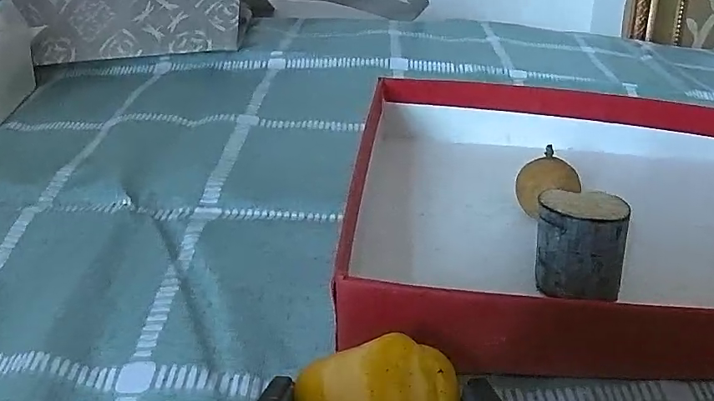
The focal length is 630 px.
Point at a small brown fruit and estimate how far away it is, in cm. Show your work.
Location: (541, 174)
Edge pixels: (519, 204), (569, 164)
Size in pixels = √((569 − 519)² + (204 − 164)²) = 64 px
Actual size ≈ 2.8 cm
Depth = focal length × actual size / size in pixels = 630 × 2.8 / 64 = 27.6 cm
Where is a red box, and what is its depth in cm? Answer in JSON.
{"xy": [434, 253], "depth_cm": 25.2}
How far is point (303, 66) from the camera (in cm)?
44.6
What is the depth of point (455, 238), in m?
0.261
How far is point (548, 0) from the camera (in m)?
0.739
